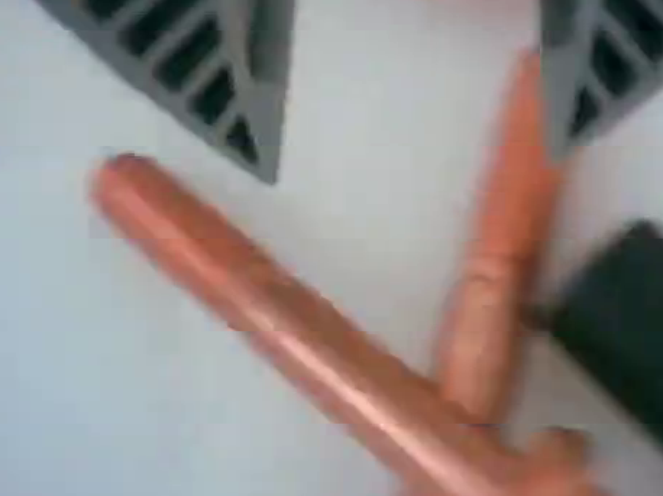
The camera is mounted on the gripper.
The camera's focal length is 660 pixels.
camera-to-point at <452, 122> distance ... 15.7 cm
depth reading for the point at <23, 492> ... 16.4 cm
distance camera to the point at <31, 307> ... 15.4 cm
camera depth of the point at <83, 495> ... 16.5 cm
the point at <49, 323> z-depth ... 15.5 cm
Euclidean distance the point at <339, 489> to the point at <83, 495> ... 6.6 cm
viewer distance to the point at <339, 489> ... 17.2 cm
